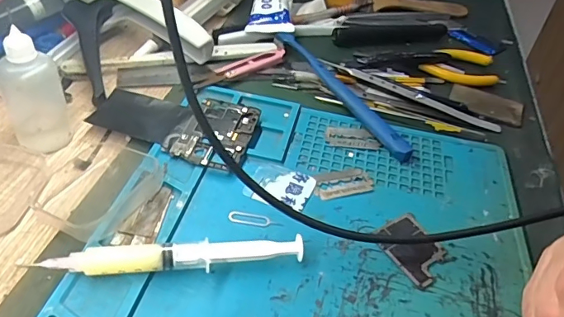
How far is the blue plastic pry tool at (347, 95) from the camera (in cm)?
38.4
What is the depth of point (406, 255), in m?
0.27
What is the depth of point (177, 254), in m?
0.24
